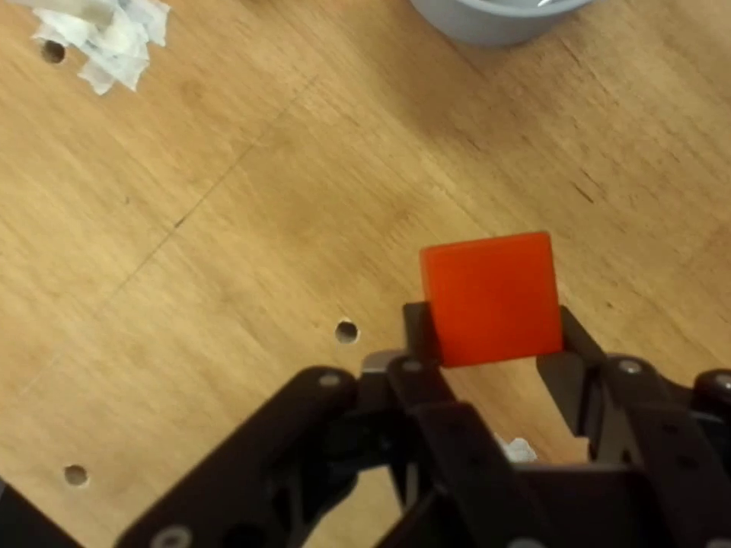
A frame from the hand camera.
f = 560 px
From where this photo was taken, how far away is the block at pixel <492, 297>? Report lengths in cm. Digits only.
14.1
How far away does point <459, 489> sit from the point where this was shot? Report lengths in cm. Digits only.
8.0
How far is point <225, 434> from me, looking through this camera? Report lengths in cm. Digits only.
23.9
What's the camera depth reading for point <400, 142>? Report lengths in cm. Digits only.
22.1
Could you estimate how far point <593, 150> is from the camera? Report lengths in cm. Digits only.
21.9
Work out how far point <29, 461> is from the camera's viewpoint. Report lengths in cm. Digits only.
24.4
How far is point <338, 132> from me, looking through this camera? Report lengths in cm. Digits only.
22.2
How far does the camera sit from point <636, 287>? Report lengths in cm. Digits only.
22.5
